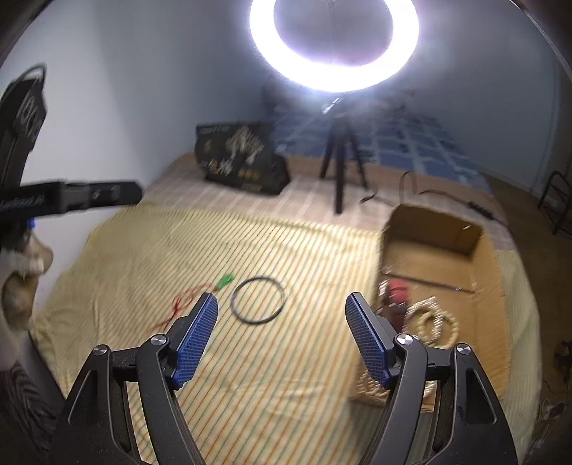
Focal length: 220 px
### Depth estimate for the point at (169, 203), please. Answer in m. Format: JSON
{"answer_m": 0.478}

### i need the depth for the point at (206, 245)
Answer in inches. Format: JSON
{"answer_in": 14.2}

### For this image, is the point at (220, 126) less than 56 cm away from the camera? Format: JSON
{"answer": true}

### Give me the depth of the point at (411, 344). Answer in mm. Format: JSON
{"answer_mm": 68}

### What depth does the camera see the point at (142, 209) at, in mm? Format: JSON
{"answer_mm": 475}

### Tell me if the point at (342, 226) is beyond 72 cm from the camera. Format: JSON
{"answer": false}

